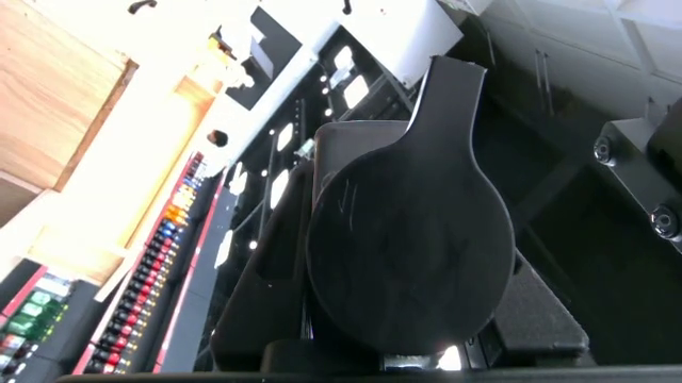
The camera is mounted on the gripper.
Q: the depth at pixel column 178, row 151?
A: Roughly 105.2 centimeters
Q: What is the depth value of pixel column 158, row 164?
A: Roughly 96.8 centimeters
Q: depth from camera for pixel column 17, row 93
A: Roughly 53.3 centimeters
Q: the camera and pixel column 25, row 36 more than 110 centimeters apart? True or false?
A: False
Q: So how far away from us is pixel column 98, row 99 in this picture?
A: Roughly 55.4 centimeters
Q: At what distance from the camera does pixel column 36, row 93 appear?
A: Roughly 53.7 centimeters
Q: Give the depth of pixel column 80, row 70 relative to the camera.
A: Roughly 52.9 centimeters
